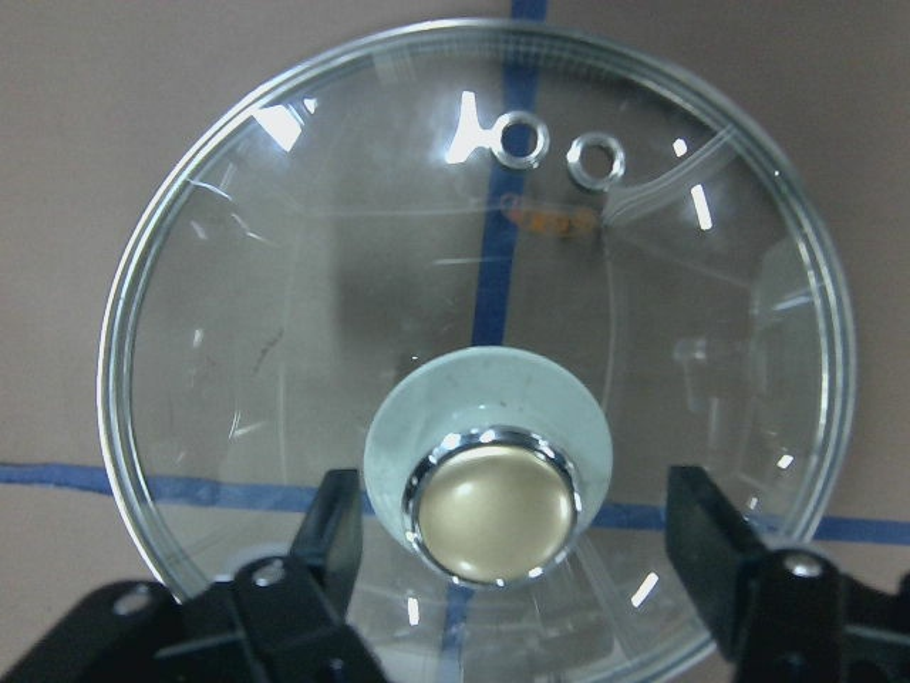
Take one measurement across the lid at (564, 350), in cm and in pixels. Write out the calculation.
Physical size ≈ 24.1 cm
Endpoints: (101, 350), (852, 350)
Apparent size = 852 - 101 = 751 px
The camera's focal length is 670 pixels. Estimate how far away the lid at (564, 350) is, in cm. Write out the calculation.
Distance from the camera = focal length · physical size / apparent size = 670 · 24.1 / 751 = 21.5 cm
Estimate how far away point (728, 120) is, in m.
0.196
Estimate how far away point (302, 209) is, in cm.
19.8
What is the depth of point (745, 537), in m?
0.119
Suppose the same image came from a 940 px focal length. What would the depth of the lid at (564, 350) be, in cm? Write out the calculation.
Distance from the camera = focal length · physical size / apparent size = 940 · 24.1 / 751 = 30.2 cm
